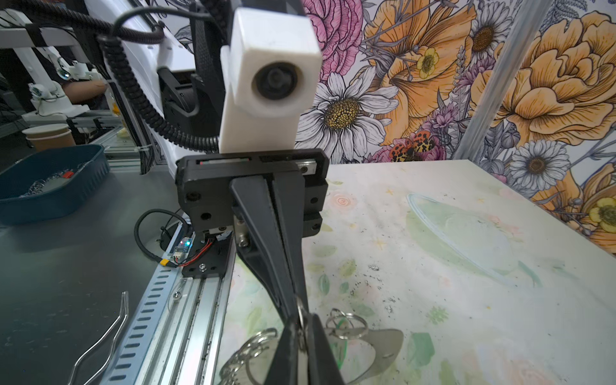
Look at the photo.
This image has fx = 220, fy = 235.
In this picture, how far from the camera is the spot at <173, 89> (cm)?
23.1 cm
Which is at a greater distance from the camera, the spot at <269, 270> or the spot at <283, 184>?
The spot at <283, 184>
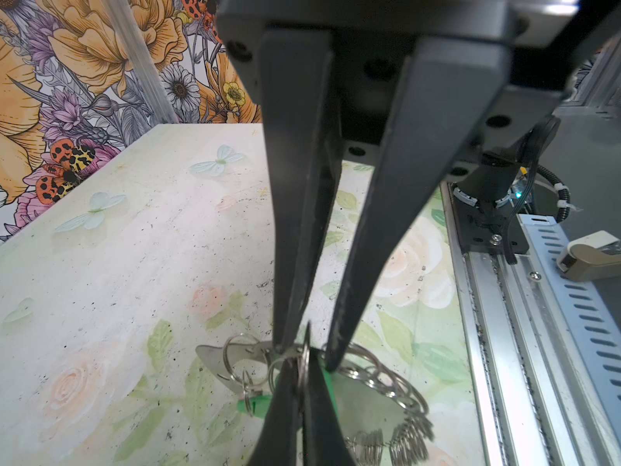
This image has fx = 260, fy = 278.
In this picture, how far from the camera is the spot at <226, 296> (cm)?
32.5 cm
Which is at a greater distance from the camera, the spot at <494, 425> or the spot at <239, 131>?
The spot at <239, 131>
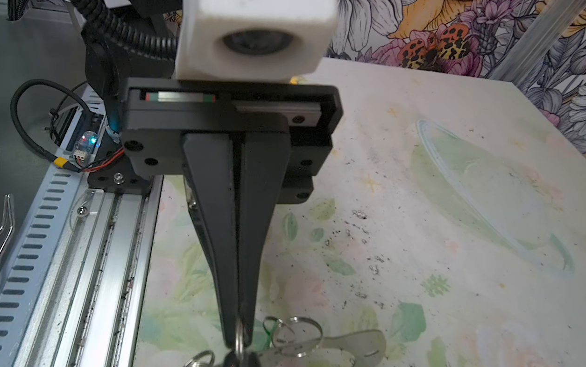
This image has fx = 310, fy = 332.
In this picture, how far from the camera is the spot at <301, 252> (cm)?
35.0 cm
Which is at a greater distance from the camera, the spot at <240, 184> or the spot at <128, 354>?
The spot at <128, 354>
